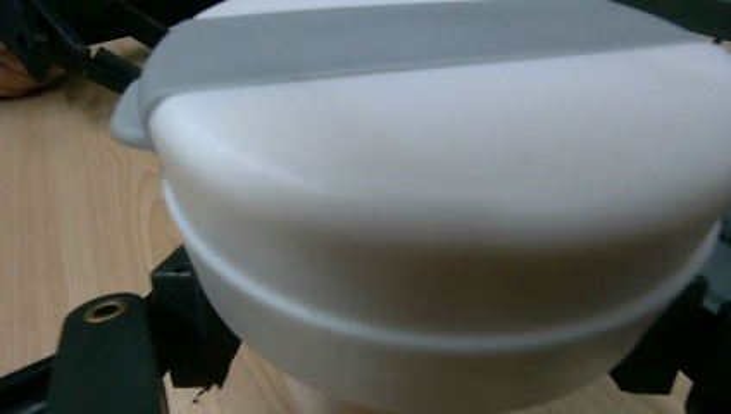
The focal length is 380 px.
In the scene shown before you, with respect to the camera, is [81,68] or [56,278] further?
[81,68]

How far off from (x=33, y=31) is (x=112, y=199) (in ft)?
0.394

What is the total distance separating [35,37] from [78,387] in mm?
268

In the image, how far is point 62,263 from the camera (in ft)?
0.573

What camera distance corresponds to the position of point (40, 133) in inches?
10.05

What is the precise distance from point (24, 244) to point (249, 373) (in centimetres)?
14.2

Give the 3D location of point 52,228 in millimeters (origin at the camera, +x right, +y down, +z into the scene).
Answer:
(-160, 11, 191)

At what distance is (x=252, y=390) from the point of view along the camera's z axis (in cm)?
13.1

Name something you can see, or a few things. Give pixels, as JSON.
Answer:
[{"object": "container", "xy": [440, 214]}]

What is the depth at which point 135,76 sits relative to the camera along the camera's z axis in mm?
256

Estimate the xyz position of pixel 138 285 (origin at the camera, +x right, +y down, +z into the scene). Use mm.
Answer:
(-100, 34, 164)

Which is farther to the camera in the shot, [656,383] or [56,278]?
[56,278]

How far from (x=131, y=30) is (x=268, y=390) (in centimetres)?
31.7

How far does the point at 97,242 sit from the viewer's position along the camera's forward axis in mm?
183

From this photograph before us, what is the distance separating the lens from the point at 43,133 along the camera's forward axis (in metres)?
0.255

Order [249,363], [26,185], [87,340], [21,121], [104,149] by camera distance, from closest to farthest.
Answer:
[87,340] < [249,363] < [26,185] < [104,149] < [21,121]

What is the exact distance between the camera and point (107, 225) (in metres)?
0.191

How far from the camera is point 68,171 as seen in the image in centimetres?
22.4
